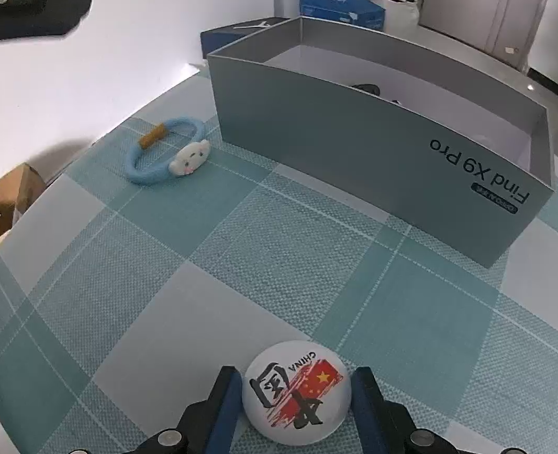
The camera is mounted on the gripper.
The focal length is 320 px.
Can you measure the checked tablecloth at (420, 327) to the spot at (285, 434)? 2.9 inches
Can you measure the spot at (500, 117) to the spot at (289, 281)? 6.8 inches
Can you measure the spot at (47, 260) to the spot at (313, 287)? 6.1 inches
